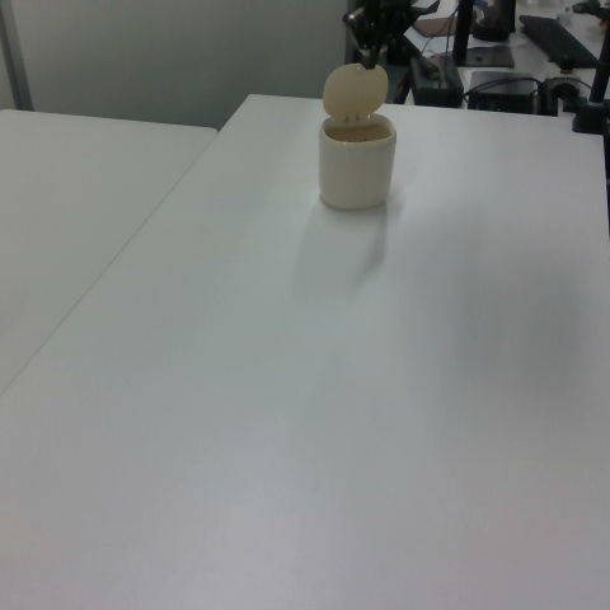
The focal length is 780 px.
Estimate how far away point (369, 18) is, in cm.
118.0
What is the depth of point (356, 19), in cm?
118.1
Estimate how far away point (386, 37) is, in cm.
122.2
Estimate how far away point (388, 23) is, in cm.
119.6
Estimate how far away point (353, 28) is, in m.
1.18
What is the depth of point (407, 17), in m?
1.21
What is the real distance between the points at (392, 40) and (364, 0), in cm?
9.4
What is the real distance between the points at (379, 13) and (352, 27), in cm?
4.4
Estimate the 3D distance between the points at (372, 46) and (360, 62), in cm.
3.6
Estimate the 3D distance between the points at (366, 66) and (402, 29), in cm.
7.6
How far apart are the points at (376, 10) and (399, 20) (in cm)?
6.7
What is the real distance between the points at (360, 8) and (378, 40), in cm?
7.4
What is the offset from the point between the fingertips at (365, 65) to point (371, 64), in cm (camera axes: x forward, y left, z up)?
-1.1, -0.8, -0.1
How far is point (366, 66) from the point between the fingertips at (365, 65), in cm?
1.5
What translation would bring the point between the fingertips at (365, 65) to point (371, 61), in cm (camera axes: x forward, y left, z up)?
-1.3, -0.8, 0.2
